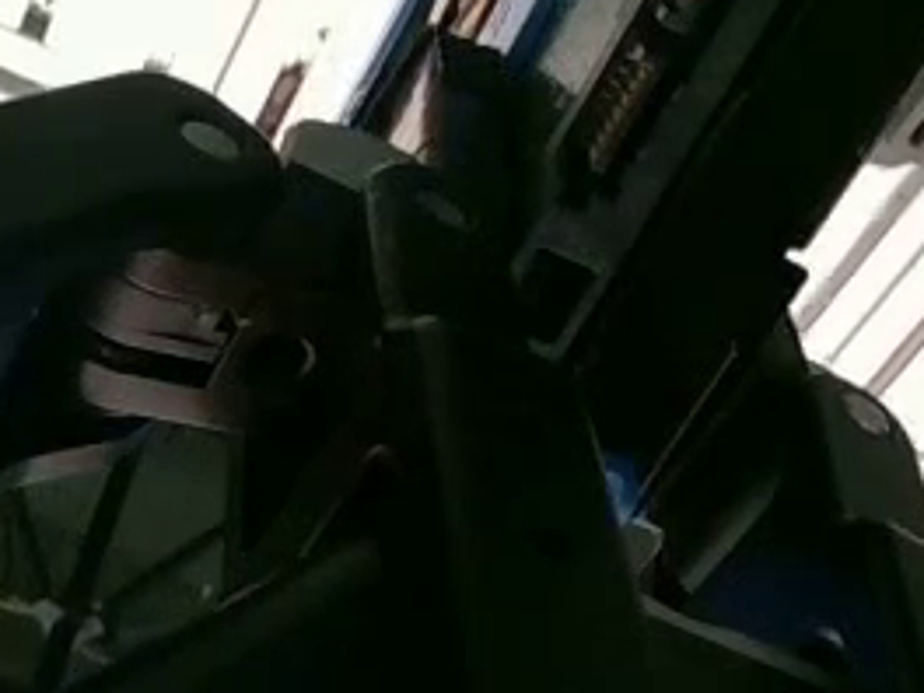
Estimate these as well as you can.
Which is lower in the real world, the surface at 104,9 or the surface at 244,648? the surface at 104,9
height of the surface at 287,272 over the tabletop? about 32.1 cm
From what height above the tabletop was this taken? about 41.5 cm
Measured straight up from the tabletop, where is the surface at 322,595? about 35.7 cm
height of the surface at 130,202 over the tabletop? about 32.9 cm
